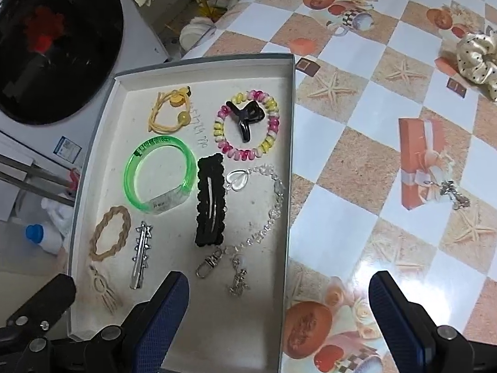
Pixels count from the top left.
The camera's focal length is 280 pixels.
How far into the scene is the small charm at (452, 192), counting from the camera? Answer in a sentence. Relative to the camera, the small charm at (452, 192) sits at a depth of 9.2 inches.
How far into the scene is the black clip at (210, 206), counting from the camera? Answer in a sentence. Relative to the camera, the black clip at (210, 206) sits at a depth of 9.4 inches.
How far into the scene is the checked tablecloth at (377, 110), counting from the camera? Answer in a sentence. Relative to the camera, the checked tablecloth at (377, 110) sits at a depth of 10.3 inches.
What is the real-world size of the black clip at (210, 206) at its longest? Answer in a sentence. The longest measurement of the black clip at (210, 206) is around 3.2 inches.
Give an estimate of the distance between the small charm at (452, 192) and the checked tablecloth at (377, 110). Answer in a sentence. The straight-line distance between the small charm at (452, 192) and the checked tablecloth at (377, 110) is 4.4 inches.
